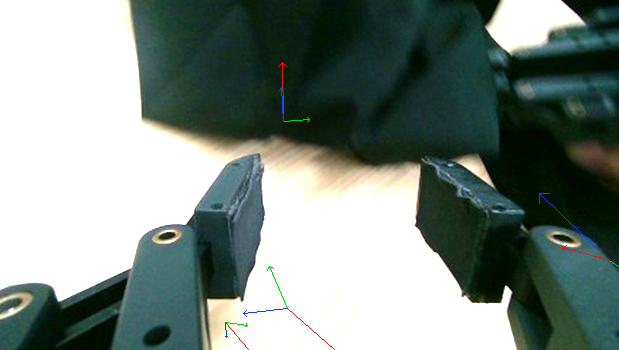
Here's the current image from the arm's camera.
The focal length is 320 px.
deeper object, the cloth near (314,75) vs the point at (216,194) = the cloth near (314,75)
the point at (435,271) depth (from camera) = 147 mm
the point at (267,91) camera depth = 140 mm
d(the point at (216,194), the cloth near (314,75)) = 81 mm
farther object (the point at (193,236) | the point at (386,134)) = the point at (386,134)
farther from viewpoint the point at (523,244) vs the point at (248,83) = the point at (248,83)
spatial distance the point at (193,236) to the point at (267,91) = 90 mm
